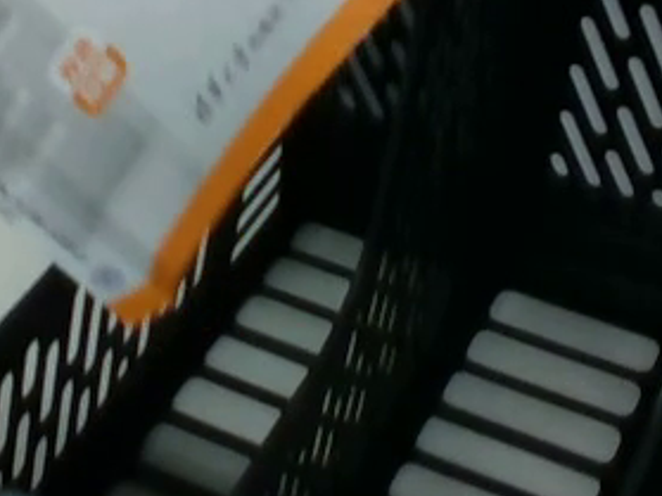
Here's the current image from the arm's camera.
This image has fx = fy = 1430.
Tell me the distance from the viewpoint to the spot at pixel (637, 238).
Options: 525 mm | 162 mm | 292 mm
Answer:
525 mm
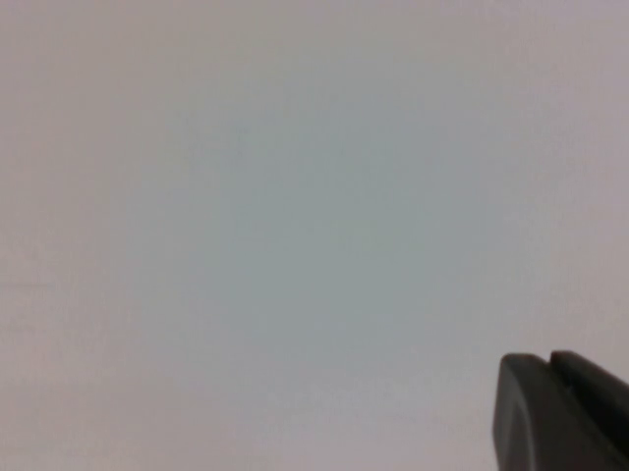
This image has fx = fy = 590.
Tell me the distance from the viewpoint to the spot at pixel (335, 126).
Options: 1557 mm | 722 mm | 3356 mm | 335 mm
Answer:
335 mm
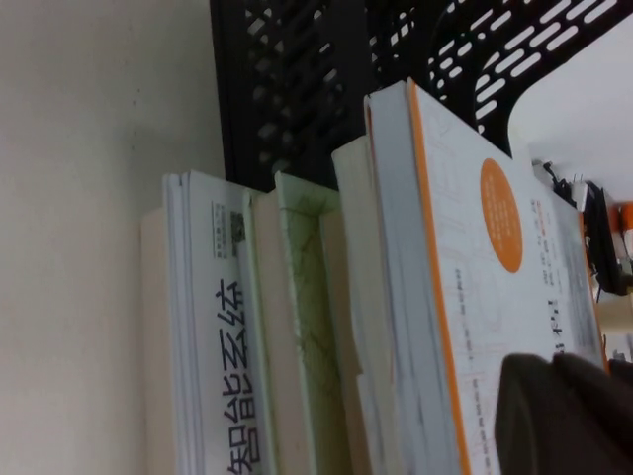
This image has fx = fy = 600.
Tell me the distance from the viewpoint to the spot at pixel (72, 236).
Options: 275 mm | 559 mm | 2315 mm | 1138 mm
Answer:
275 mm
